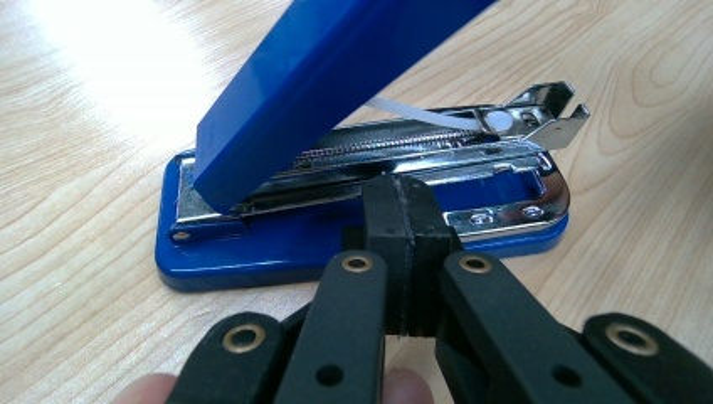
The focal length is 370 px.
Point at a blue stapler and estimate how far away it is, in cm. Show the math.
Pixel: (261, 197)
Edge pixels: (185, 151), (587, 114)
Span in the image = √((587 − 185)² + (151 − 114)²) = 404 px
True span ≈ 12.5 cm
Distance = focal length × true span ÷ span in the image = 370 × 12.5 ÷ 404 = 11.4 cm
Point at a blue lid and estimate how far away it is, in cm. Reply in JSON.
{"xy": [340, 46], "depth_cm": 6.3}
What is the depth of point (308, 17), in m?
0.07
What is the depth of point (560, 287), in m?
0.12
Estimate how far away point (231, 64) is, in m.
0.17
